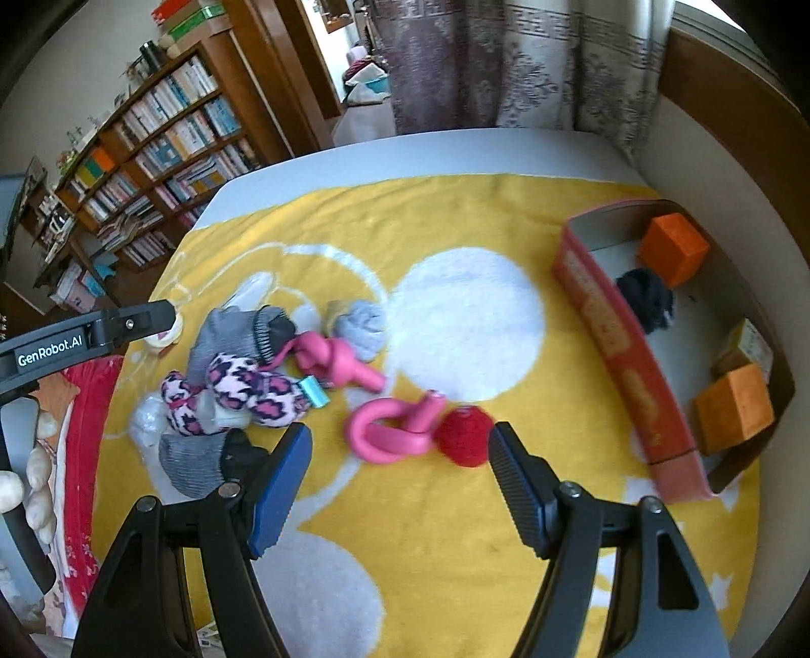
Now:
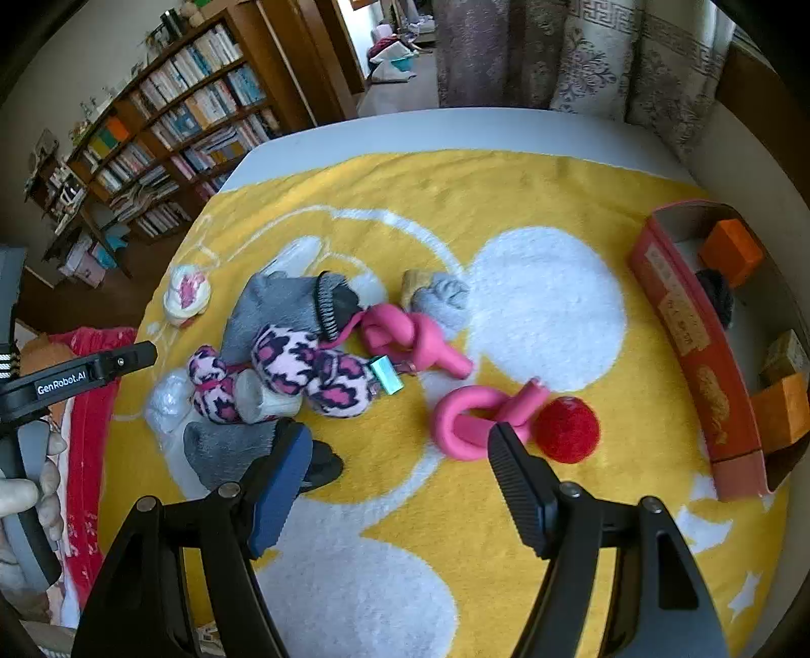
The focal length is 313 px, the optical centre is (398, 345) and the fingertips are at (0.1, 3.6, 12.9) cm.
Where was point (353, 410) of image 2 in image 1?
[282, 421]
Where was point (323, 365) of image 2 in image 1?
[257, 384]
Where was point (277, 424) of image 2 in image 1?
[228, 433]
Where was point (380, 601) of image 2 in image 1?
[316, 589]
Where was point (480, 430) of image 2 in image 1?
[391, 437]
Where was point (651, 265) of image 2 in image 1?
[570, 273]
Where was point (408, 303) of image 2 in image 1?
[331, 330]
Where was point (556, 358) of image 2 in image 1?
[468, 370]
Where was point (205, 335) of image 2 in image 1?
[175, 362]
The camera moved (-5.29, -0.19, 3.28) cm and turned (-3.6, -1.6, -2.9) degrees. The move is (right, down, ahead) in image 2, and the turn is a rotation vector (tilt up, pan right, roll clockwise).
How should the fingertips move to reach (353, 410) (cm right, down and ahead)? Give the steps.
Match in image 1: (282, 421)
Lens distortion: too large to triangulate
Depth: about 18.3 cm
Right of the camera = (x - centre x) * depth / focal length = (353 - 398) * 18.3 / 313 = -2.6 cm
Down from the camera = (y - centre y) * depth / focal length = (410 - 345) * 18.3 / 313 = 3.8 cm
From the fingertips = (right, down, depth) - fingertips = (-2.6, 3.8, 18.3) - (0.1, 3.6, 12.9) = (-2.7, 0.2, 5.4) cm
Between the fingers? no
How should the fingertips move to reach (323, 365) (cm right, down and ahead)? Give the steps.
Match in image 1: (257, 384)
Lens distortion: too large to triangulate
Depth: about 18.1 cm
Right of the camera = (x - centre x) * depth / focal length = (323 - 398) * 18.1 / 313 = -4.3 cm
Down from the camera = (y - centre y) * depth / focal length = (365 - 345) * 18.1 / 313 = 1.2 cm
From the fingertips = (right, down, depth) - fingertips = (-4.3, 1.2, 18.1) - (0.1, 3.6, 12.9) = (-4.4, -2.4, 5.2) cm
Between the fingers? no
